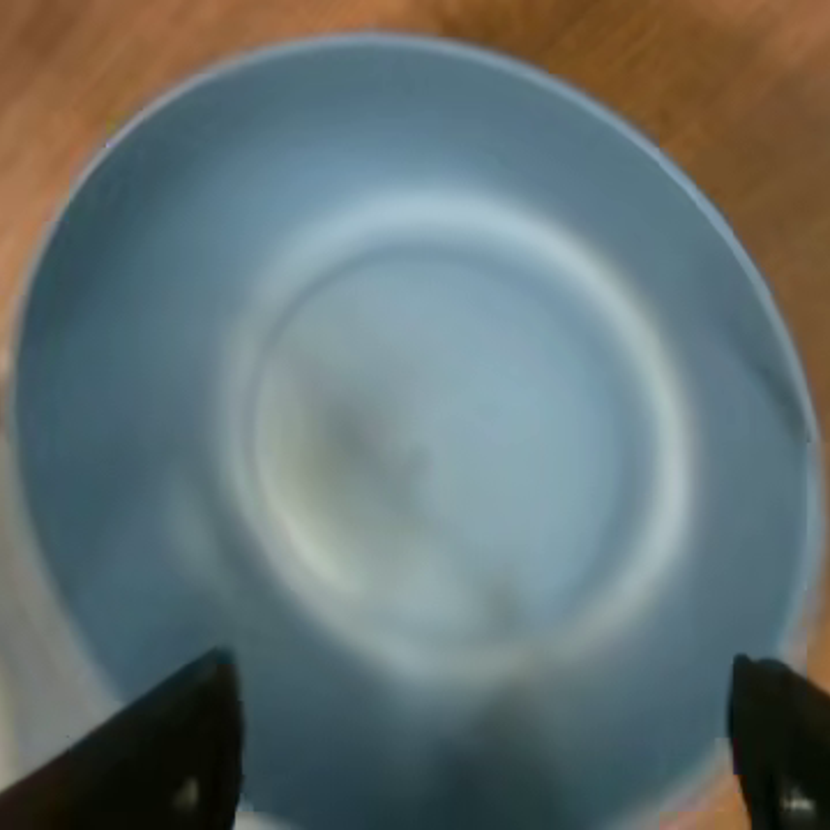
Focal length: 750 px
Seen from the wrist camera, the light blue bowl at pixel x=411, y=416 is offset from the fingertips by 1.1 inches left.
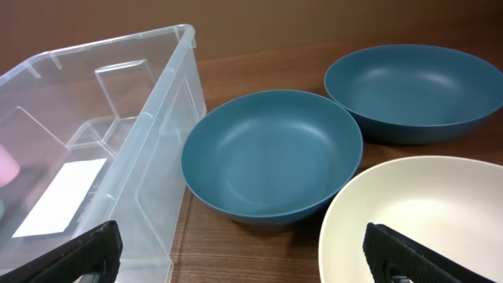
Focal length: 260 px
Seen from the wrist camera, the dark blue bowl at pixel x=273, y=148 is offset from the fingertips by 1.2 inches right.
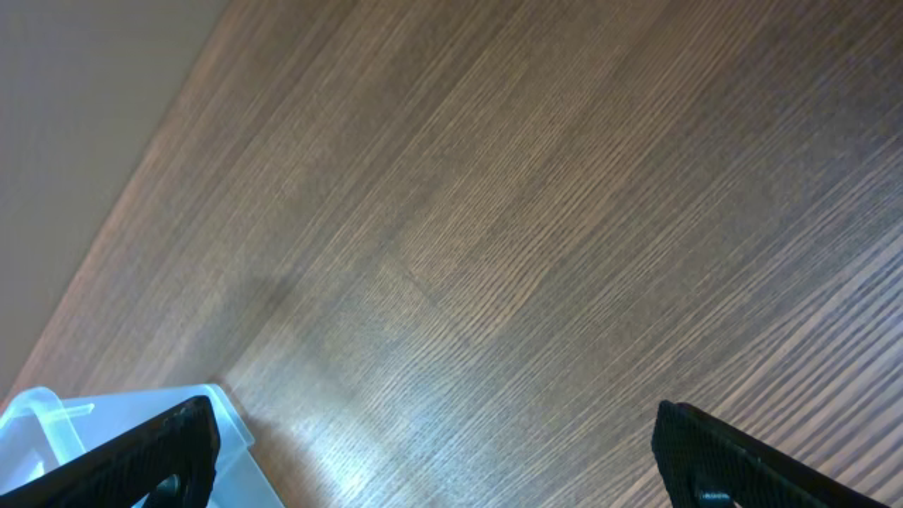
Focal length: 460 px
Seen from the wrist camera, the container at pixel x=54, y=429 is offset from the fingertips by 9.3 inches left.
